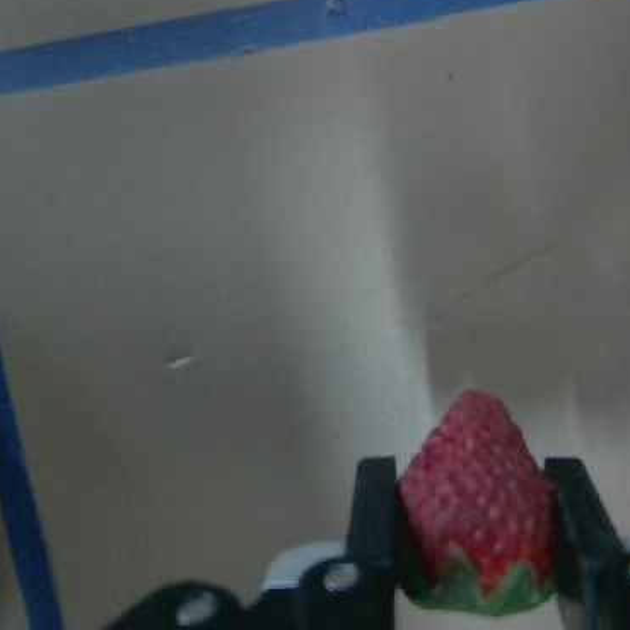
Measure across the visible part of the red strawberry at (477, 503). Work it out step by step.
Actual size ≈ 2.7 cm
Edge pixels: (402, 503), (554, 503)
Size in the image = 554 - 402 = 152 px
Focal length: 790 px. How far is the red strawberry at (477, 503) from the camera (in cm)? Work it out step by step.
Distance = focal length * actual size / size in the image = 790 * 2.7 / 152 = 14.0 cm
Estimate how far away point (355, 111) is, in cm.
17.4
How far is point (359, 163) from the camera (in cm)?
17.5
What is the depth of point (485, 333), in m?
0.178
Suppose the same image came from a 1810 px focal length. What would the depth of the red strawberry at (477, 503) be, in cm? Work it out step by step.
Distance = focal length * actual size / size in the image = 1810 * 2.7 / 152 = 32.2 cm
